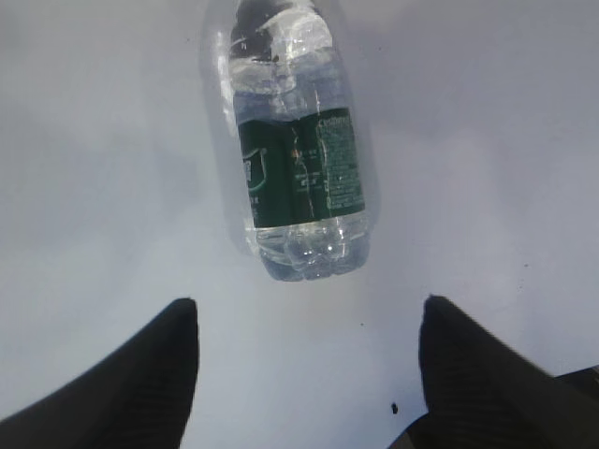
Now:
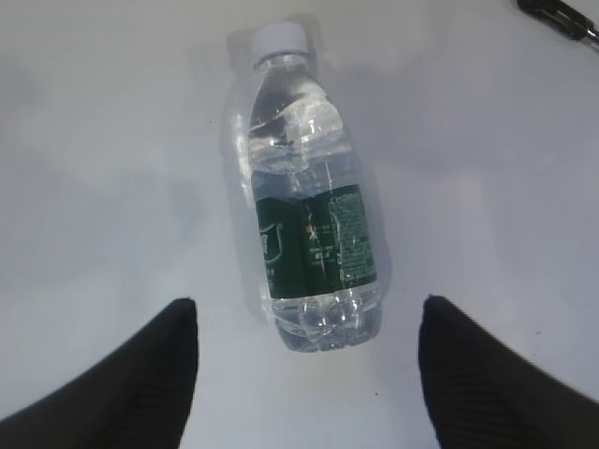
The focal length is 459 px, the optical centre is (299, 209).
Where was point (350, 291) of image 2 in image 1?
[337, 219]
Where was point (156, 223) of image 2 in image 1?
[133, 150]
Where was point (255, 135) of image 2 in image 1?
[238, 54]
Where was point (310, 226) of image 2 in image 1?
[295, 151]
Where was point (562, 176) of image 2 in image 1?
[562, 102]
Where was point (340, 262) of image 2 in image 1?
[327, 189]
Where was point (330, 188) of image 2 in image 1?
[318, 110]
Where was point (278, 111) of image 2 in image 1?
[261, 24]
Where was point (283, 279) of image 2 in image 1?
[267, 207]
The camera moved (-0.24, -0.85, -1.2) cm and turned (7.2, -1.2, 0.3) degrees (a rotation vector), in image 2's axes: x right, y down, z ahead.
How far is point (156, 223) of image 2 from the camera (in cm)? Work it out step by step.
In image 1: (133, 150)
Lens distortion: small
Without the rotation = (133, 150) rotated by (-7.2, 1.2, -0.3) degrees = (145, 209)
Shift in y = 209 - 223 = -14 px
Pixels from centre = 209 - 209 = 0 px
Depth = (focal length * move down - pixels from centre * move ahead) / shift = (459 * (-0.85) - 0 * (-1.2)) / (-14) = (-390.15 - 0) / (-14) = -390.15 / (-14) = 27.9 cm
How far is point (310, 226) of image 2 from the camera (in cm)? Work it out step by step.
In image 1: (295, 151)
Lens distortion: small
Without the rotation = (295, 151) rotated by (-7.2, 1.2, -0.3) degrees = (304, 209)
Shift in y = 209 - 226 = -17 px
Pixels from centre = 209 - 209 = 0 px
Depth = (focal length * move down - pixels from centre * move ahead) / shift = (459 * (-0.85) - 0 * (-1.2)) / (-17) = (-390.15 - 0) / (-17) = -390.15 / (-17) = 22.9 cm
